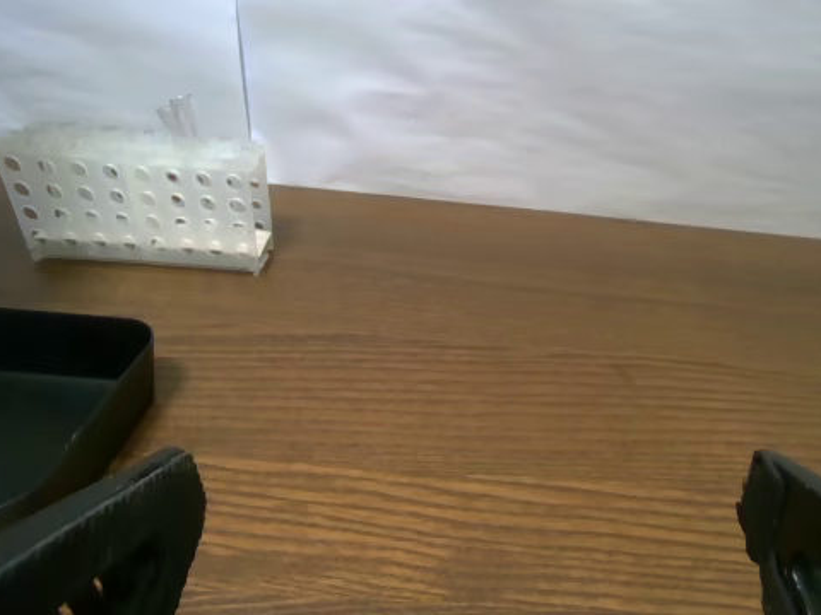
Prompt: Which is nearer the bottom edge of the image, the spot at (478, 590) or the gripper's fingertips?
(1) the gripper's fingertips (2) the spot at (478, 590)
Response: (2) the spot at (478, 590)

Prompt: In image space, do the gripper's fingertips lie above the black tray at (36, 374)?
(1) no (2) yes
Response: (1) no

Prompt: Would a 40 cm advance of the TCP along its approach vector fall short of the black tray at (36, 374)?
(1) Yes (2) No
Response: (2) No

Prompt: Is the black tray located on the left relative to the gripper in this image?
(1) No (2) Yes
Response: (2) Yes

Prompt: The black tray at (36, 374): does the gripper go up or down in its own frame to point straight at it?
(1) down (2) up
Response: (1) down

